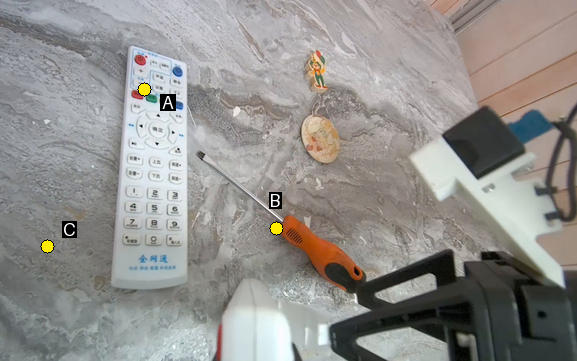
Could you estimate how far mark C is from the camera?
About 155 millimetres.

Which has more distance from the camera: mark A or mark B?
Mark B.

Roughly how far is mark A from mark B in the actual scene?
About 162 millimetres.

